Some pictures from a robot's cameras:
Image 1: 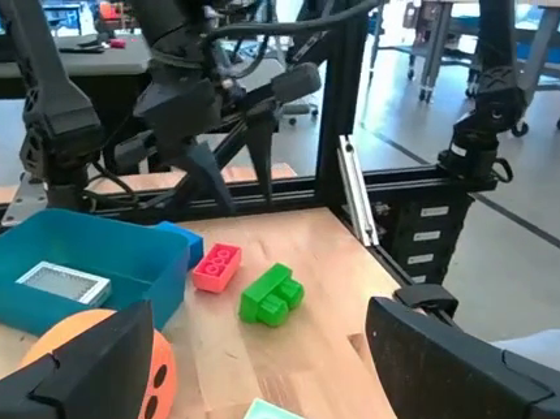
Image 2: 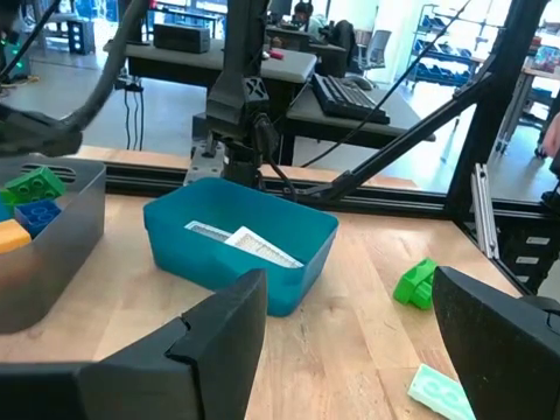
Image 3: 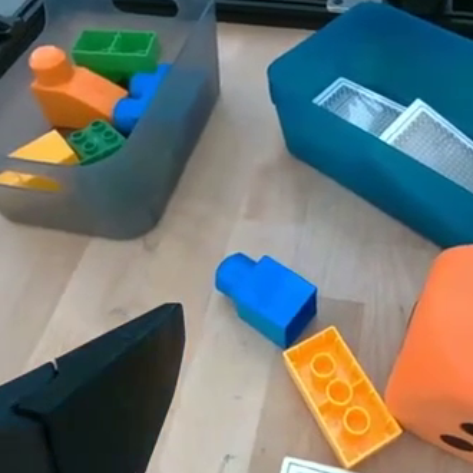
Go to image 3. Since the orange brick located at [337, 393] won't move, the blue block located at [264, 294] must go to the right in the image to meet it.
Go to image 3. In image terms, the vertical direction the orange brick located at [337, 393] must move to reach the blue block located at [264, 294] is up.
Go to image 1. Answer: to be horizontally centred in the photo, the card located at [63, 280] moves right.
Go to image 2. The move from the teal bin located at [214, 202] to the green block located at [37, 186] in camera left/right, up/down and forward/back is 16.2 cm left, 1.5 cm up and 9.0 cm back.
